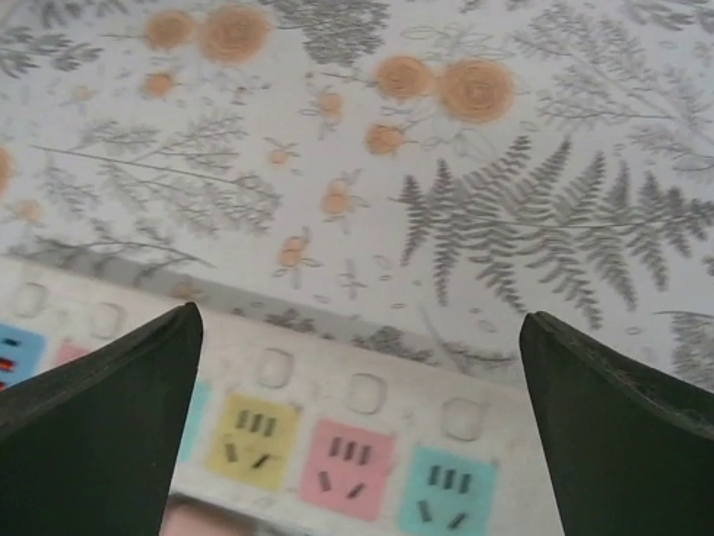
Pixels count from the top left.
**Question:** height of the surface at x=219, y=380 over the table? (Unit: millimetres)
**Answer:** 30 millimetres

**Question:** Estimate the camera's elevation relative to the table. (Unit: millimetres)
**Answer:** 280 millimetres

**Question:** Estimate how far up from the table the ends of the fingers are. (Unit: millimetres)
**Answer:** 132 millimetres

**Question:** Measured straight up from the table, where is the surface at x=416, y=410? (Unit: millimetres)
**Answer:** 31 millimetres

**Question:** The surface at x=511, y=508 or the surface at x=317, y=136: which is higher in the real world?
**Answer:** The surface at x=511, y=508

